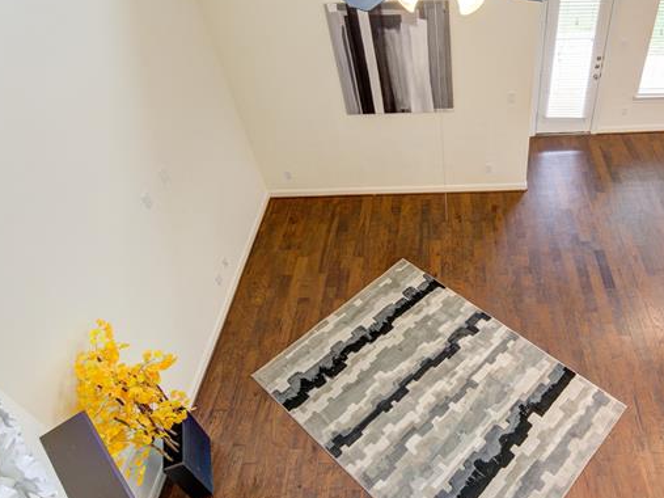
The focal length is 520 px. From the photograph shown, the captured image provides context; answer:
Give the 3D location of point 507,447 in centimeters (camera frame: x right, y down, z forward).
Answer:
(127, 142, 355)

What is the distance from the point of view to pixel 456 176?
5.57m

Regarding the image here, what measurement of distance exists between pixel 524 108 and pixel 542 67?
117 cm

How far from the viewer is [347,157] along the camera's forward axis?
563 centimetres

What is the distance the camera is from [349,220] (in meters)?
5.67

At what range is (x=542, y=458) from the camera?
11.2ft

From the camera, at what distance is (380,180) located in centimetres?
578

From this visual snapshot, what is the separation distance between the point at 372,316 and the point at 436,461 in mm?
1451

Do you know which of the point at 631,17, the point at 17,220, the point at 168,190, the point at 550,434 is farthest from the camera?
the point at 631,17

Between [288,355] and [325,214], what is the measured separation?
1.81 meters

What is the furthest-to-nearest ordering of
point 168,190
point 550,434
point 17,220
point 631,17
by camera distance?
1. point 631,17
2. point 168,190
3. point 550,434
4. point 17,220

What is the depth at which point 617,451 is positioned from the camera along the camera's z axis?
10.8 feet

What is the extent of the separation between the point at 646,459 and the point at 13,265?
151 inches

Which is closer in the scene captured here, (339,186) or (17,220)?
(17,220)

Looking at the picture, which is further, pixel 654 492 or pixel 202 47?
pixel 202 47

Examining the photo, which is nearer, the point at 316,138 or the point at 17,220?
the point at 17,220

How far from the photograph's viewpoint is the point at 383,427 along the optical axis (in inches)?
154

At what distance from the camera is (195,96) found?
4608mm

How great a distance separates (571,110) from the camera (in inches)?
233

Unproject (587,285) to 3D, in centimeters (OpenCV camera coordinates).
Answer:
(237, 34, 439)

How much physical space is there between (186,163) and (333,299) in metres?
1.65

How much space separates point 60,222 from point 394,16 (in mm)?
3003

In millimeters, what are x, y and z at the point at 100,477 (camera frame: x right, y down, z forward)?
(-763, 805, 2130)
